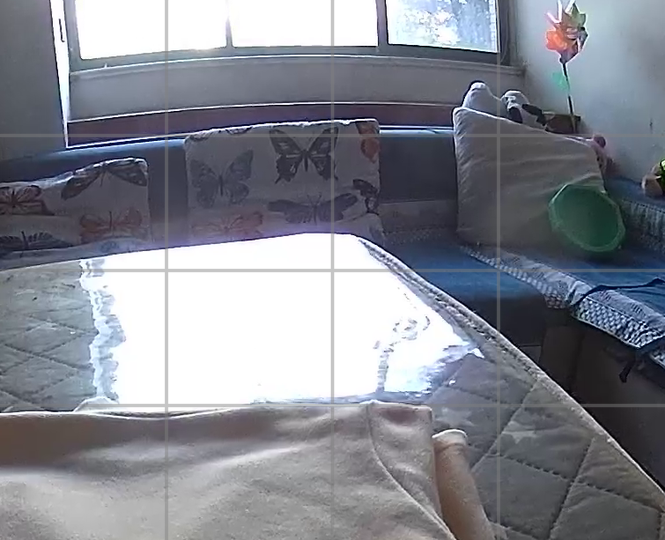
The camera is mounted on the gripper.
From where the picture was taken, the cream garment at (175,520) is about 0.23 m away.
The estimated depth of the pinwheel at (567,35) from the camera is 2.30 m.
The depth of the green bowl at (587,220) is 1.99 m.
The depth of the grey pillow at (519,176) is 2.11 m.
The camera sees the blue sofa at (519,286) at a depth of 1.69 m.
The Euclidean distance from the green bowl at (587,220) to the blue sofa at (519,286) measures 0.49 m.
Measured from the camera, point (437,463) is 0.28 m away.
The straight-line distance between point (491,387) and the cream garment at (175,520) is 0.23 m.
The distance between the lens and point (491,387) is 0.39 m.
